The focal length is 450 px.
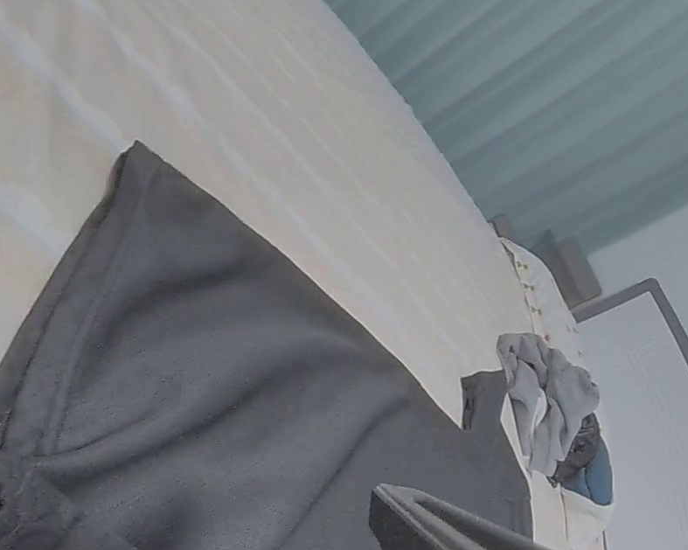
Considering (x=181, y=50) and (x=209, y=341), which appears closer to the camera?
(x=209, y=341)

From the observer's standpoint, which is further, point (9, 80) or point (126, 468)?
point (9, 80)

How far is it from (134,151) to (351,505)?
21.5 centimetres

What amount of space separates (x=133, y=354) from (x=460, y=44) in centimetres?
162.9

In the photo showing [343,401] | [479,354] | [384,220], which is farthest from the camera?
[479,354]

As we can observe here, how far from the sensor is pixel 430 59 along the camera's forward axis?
4.986 ft

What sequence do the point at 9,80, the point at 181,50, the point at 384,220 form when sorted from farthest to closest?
the point at 384,220 > the point at 181,50 > the point at 9,80

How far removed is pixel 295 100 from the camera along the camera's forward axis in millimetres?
458

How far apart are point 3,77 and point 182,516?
0.200 m

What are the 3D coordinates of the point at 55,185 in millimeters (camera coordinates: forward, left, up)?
(157, 115, 38)

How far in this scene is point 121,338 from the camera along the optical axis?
15.1 centimetres

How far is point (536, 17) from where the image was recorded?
1.433 m

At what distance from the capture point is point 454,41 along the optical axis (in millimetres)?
1484

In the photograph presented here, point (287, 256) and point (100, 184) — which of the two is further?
point (287, 256)

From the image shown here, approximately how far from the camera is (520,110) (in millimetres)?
1642

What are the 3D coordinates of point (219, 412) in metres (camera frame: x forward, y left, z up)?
(0.177, 0.048, -0.057)

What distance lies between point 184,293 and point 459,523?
14.4 centimetres

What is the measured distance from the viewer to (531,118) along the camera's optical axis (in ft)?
5.450

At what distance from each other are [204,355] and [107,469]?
67mm

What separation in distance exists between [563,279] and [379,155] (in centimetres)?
146.3

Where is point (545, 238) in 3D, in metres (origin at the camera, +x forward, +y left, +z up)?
(2.032, -0.882, 0.154)

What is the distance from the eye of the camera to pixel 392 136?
0.813 m

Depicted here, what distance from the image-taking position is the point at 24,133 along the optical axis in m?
0.152
